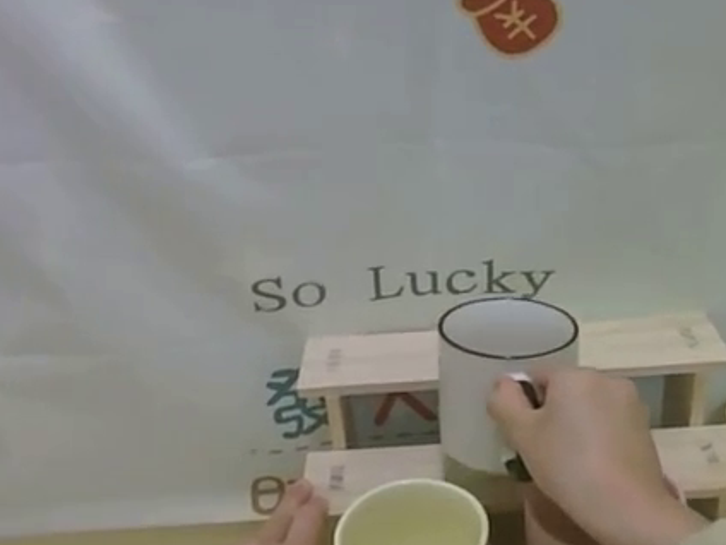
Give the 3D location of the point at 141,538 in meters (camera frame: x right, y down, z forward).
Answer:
(-0.174, 0.236, 0.739)

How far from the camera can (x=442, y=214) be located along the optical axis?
0.597 m

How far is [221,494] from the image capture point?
724mm

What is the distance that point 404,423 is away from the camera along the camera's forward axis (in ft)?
2.295

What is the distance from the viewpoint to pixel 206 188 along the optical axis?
577 mm

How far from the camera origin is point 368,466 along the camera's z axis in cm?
60.5

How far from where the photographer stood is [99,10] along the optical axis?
50.9cm

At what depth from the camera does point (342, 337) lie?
634 millimetres

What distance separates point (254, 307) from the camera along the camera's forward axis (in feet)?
2.073

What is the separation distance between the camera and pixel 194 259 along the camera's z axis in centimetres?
60.7
